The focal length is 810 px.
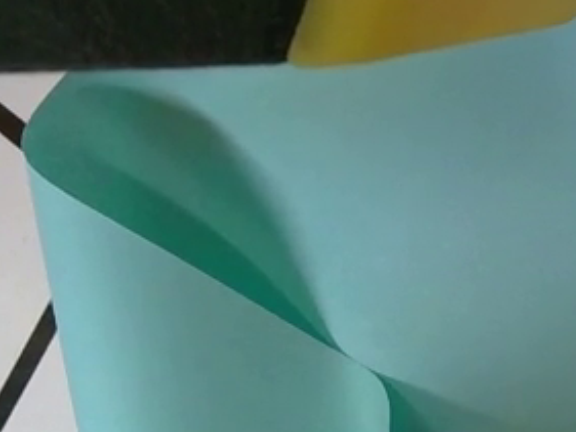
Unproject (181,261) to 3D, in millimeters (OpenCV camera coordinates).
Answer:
(-15, 6, 115)

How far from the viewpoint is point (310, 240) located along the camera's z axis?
0.349ft

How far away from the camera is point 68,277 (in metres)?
0.123

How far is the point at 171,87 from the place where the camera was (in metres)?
0.120

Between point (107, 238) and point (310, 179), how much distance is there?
3.2cm

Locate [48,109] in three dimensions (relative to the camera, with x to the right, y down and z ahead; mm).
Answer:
(-36, -16, 126)

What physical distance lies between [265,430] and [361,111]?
0.044m

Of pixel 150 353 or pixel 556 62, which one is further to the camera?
pixel 150 353

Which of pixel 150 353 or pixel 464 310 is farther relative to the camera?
pixel 150 353

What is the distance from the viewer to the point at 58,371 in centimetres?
12.5

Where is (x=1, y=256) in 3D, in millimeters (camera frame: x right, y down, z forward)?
(-45, 7, 134)

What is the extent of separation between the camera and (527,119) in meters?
0.094

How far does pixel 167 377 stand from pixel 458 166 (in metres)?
0.050

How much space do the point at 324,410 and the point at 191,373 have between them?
0.021m

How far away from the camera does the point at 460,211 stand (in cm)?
9.7

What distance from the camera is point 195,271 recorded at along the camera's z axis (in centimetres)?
11.4

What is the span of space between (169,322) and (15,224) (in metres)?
0.035

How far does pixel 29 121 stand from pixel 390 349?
0.229ft

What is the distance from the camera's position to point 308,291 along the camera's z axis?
4.16 inches

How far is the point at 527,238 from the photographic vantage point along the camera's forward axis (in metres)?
0.092
